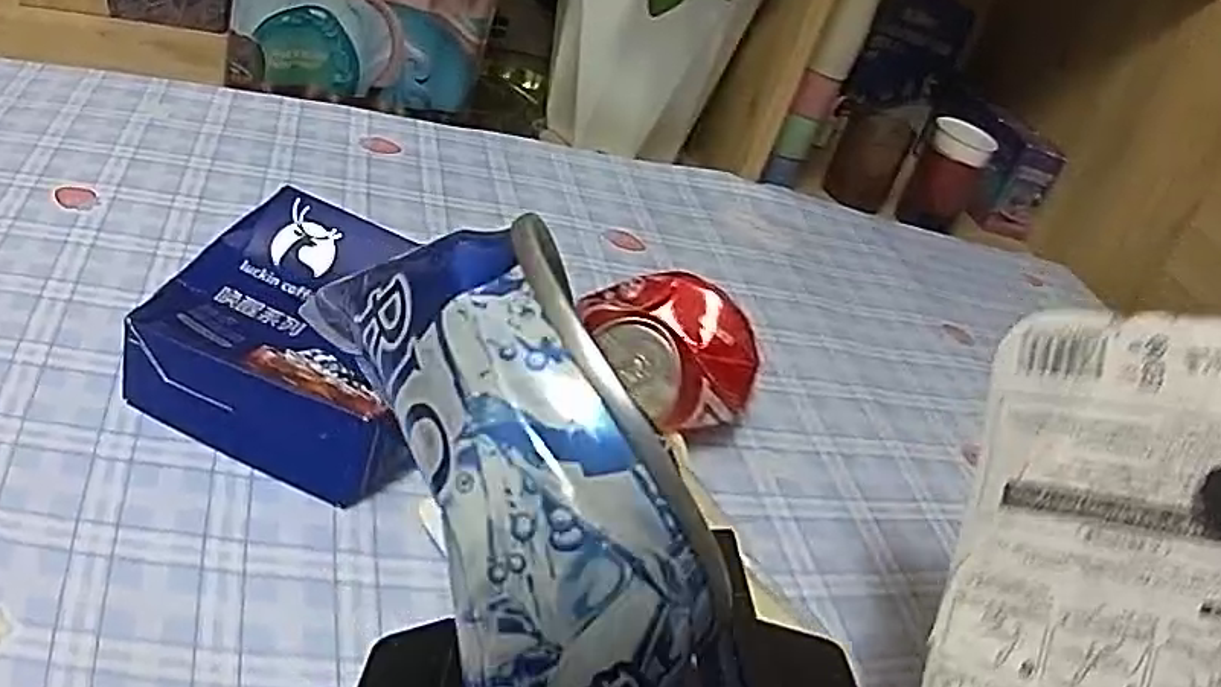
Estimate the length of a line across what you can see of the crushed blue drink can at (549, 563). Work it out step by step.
True size: about 2.5 cm
Edges: (455, 595), (700, 513)
Size in pixels = sqrt((700 - 455)^2 + (595 - 513)^2) = 258 px
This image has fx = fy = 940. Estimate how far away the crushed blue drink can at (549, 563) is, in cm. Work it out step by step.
Distance from the camera = focal length * true size / size in pixels = 940 * 2.5 / 258 = 9.1 cm
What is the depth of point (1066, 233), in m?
0.95
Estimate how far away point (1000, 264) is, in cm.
85.4
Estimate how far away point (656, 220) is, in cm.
67.5
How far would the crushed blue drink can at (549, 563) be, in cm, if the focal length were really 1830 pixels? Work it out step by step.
Distance from the camera = focal length * true size / size in pixels = 1830 * 2.5 / 258 = 17.7 cm
